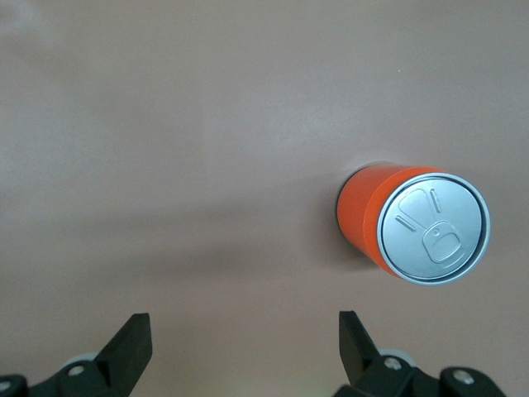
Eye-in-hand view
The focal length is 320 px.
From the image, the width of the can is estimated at 16.4 centimetres.
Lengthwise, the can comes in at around 24.6 centimetres.
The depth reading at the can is 45.4 centimetres.
